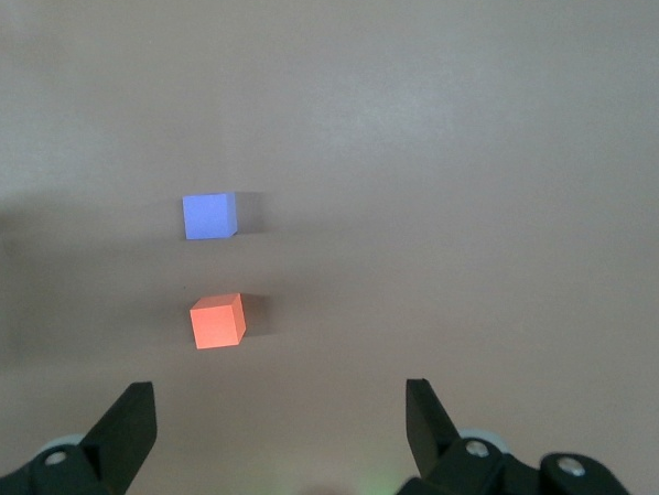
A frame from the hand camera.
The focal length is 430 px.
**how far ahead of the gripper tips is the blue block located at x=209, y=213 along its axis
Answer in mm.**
427

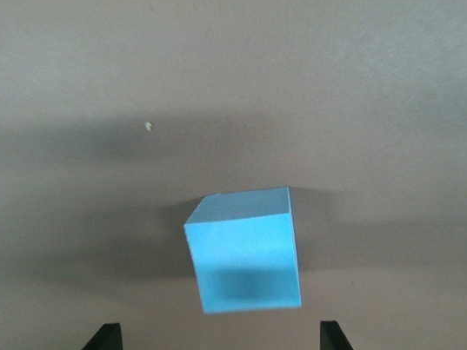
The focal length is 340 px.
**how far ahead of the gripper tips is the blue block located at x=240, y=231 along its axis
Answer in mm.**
23

